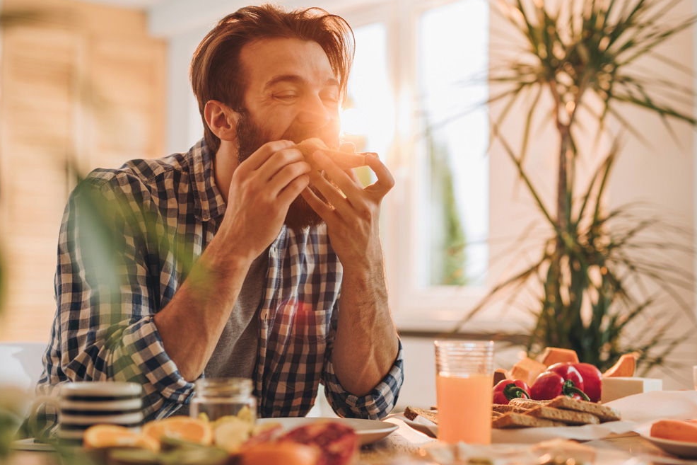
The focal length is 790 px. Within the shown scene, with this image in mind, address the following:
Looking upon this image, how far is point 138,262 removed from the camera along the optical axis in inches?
52.4

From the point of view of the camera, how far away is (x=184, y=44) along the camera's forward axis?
5248 millimetres

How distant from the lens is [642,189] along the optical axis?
2.74 metres

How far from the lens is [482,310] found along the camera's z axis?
359 centimetres

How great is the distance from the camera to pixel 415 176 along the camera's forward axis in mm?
4012

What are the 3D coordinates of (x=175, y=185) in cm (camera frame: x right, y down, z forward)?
(-35, -9, 157)

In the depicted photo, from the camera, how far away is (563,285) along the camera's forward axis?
2.41 m

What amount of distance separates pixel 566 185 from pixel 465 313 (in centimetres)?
132

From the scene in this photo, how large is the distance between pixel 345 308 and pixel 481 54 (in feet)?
8.42

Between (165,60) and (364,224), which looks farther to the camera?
(165,60)

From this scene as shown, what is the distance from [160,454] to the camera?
0.62 metres

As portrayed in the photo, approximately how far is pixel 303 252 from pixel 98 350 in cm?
55

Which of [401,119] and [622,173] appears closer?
[622,173]

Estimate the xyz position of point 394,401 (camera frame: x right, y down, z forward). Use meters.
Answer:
(0.08, 0.31, 1.44)

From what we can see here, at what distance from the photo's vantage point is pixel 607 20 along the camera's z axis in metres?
2.35

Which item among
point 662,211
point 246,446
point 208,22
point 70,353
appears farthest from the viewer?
point 208,22

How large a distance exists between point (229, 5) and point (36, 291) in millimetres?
2087

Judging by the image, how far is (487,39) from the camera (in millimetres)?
3692

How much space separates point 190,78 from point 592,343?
4.38 feet

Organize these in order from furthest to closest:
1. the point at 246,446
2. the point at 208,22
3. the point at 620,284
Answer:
1. the point at 208,22
2. the point at 620,284
3. the point at 246,446

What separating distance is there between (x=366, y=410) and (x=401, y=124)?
2843 mm

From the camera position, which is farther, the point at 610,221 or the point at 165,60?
the point at 165,60

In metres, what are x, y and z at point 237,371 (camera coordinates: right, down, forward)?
(-0.21, 0.27, 1.51)
